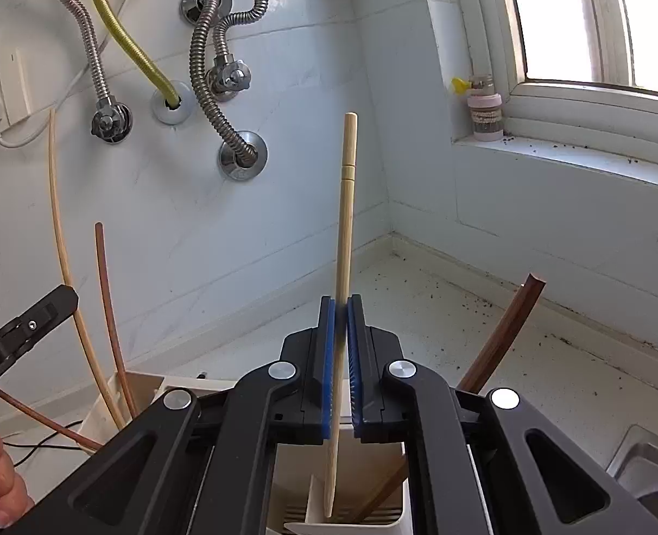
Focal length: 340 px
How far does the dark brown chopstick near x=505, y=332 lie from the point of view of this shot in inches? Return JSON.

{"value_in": 4.7}

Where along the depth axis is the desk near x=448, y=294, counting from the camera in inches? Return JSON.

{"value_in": 18.5}

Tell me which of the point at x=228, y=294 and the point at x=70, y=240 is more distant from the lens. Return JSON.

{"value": "point at x=228, y=294"}

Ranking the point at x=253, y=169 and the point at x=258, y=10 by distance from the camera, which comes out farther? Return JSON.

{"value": "point at x=253, y=169"}

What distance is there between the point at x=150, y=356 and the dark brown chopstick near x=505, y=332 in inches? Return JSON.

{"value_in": 18.4}

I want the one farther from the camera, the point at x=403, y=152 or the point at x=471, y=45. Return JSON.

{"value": "point at x=403, y=152"}

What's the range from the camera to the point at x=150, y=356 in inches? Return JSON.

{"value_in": 17.0}

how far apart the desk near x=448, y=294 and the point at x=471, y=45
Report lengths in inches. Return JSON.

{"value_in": 13.8}

